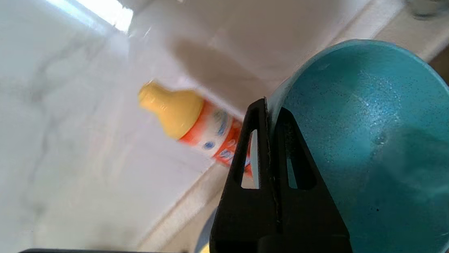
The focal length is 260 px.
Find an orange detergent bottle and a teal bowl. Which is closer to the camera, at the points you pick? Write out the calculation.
Orange detergent bottle: pixel (198, 123), depth ≈ 28.4 cm
Teal bowl: pixel (367, 97), depth ≈ 16.3 cm
Depths: 16.3 < 28.4
Closer to the camera: teal bowl
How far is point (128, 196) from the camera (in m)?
0.503
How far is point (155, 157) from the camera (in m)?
0.464
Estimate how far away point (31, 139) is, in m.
0.393
